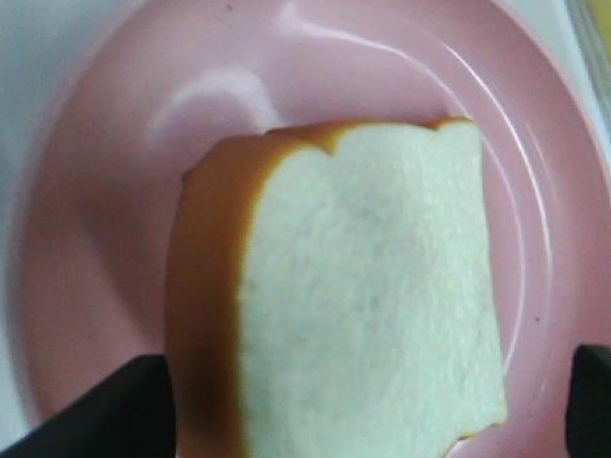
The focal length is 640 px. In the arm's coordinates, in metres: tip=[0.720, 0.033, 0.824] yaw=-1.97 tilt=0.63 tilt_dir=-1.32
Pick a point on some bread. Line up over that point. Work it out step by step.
Bread: pixel (353, 303)
Going straight down, the gripper lands at: (226, 332)
Offset right in the picture ≈ 0.014 m
Offset up in the picture ≈ 0.013 m
Picture right, in the arm's axes = (cos(yaw), sin(yaw)) = (cos(-1.97), sin(-1.97)) = (-0.389, -0.921)
Picture up, in the arm's axes = (-sin(yaw), cos(yaw)) = (0.921, -0.389)
Move = offset right · picture right + offset up · picture up = 0.014 · (-0.389, -0.921) + 0.013 · (0.921, -0.389) = (0.007, -0.018) m
New position = tip + move = (0.720, 0.033) + (0.007, -0.018) = (0.727, 0.015) m
Distance to move = √(0.007² + (-0.018)²) = 0.019 m
Already lined up (within 0.02 m)? 0.019 < 0.02, so yes
